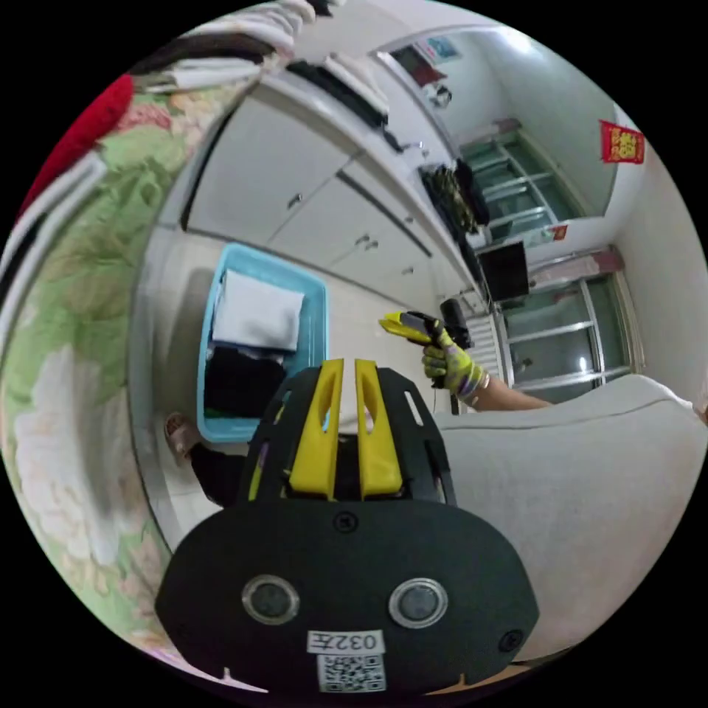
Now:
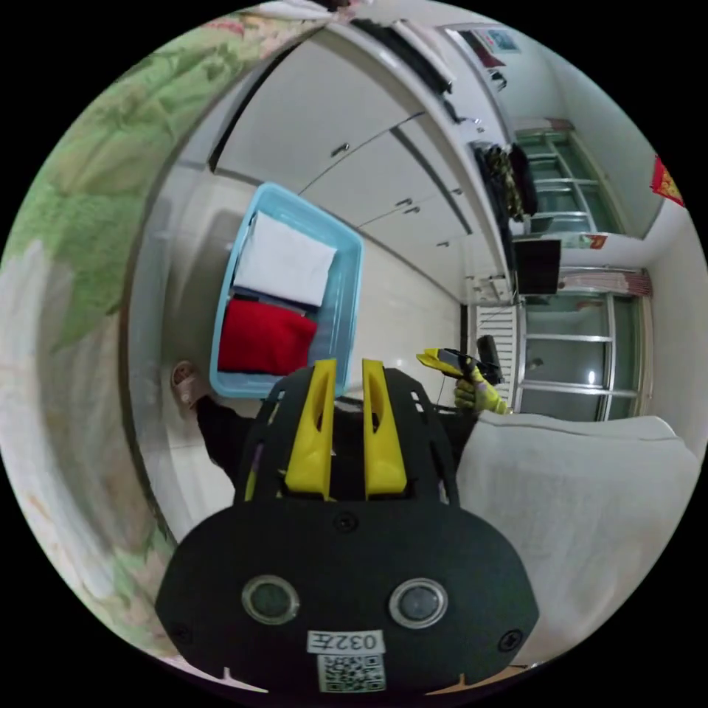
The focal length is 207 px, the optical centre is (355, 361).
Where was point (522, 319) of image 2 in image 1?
[501, 325]
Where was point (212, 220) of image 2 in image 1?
[188, 279]
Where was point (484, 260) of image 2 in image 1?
[451, 278]
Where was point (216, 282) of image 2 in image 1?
[197, 337]
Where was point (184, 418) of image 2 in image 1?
[180, 466]
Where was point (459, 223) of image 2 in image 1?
[418, 249]
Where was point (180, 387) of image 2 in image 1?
[173, 437]
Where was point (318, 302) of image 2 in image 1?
[293, 346]
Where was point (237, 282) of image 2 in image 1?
[215, 337]
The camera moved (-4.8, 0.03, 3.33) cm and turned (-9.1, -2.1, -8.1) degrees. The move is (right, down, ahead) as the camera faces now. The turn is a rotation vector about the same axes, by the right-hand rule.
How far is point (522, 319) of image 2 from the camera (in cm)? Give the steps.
Same point in image 1: (501, 325)
Lens distortion: too large to triangulate
Depth ≈ 163.8 cm
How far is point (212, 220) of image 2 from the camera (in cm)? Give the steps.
Same point in image 1: (188, 279)
Lens distortion: too large to triangulate
Depth ≈ 46.1 cm
